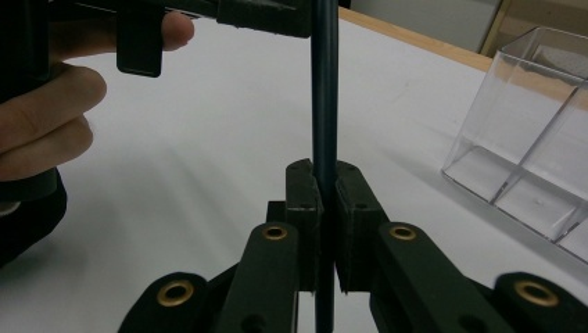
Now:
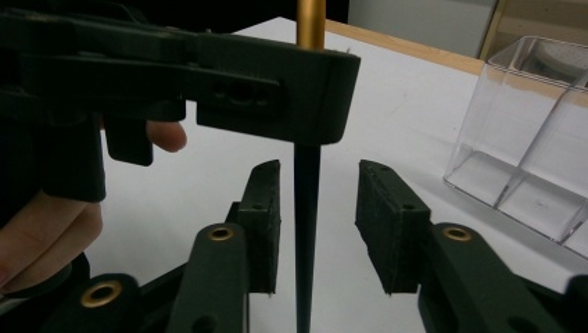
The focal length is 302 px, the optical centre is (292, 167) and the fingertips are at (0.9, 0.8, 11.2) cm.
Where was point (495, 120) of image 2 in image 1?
[501, 114]
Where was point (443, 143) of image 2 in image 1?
[443, 136]
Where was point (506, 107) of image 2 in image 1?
[514, 101]
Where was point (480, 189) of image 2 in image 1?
[478, 184]
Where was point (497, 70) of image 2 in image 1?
[508, 60]
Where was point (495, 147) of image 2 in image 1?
[496, 144]
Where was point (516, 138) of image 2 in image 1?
[519, 136]
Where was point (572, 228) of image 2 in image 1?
[567, 228]
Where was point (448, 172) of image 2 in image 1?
[447, 165]
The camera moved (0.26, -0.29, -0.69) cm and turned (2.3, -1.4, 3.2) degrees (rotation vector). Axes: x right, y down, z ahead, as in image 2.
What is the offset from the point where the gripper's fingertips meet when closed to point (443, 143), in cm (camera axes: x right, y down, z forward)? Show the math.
Match in image 1: (443, 136)
Lens distortion: small
With the camera's turn undone = (443, 136) rotated by (-2.3, 1.4, -3.2) degrees = (450, 139)
Parallax in x = 450 - 443 = 7 px, too small to triangulate
Depth by eye ≈ 28.0 cm
Right of the camera = (x - centre x) × depth / focal length = (443 - 292) × 28.0 / 302 = 14.0 cm
Down from the camera = (y - centre y) × depth / focal length = (143 - 167) × 28.0 / 302 = -2.2 cm
Offset = (right, down, depth) - fingertips = (14.0, -2.2, 28.0) - (0.9, 0.8, 11.2) = (13.1, -3.0, 16.8) cm
Between the fingers? no
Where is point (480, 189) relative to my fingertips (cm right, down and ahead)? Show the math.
Match in image 1: (478, 184)
Lens distortion: small
With the camera's turn undone = (478, 184) rotated by (-2.3, 1.4, -3.2) degrees = (490, 186)
Parallax in x = 490 - 480 = 10 px
Pixels from centre = 490 - 292 = 198 px
Depth = (focal length × move right - pixels from centre × move ahead) / parallax = (302 × 0.26 - 198 × (-0.69)) / 10 = (78.52 - (-136.62)) / 10 = 215.14 / 10 = 21.5 cm
Right of the camera ≈ 13.5 cm
Down from the camera ≈ 1.6 cm
Offset = (right, down, depth) - fingertips = (13.5, 1.6, 21.5) - (0.9, 0.8, 11.2) = (12.6, 0.8, 10.3) cm
Between the fingers? no
